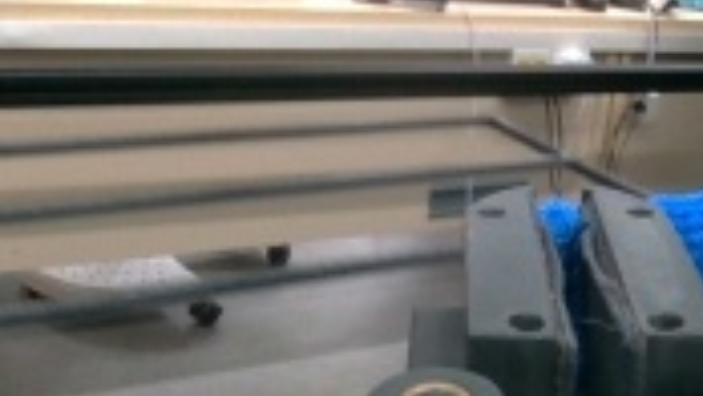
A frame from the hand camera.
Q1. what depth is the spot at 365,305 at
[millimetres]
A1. Around 2056 millimetres.

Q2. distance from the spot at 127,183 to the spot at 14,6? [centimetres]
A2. 31.3 centimetres

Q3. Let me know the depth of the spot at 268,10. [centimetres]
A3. I'd say 140.5 centimetres.

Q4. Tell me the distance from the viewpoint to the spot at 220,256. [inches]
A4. That's 86.3 inches.

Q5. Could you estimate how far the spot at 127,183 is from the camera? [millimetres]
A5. 1442 millimetres.

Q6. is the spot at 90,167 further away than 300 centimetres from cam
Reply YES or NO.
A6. NO

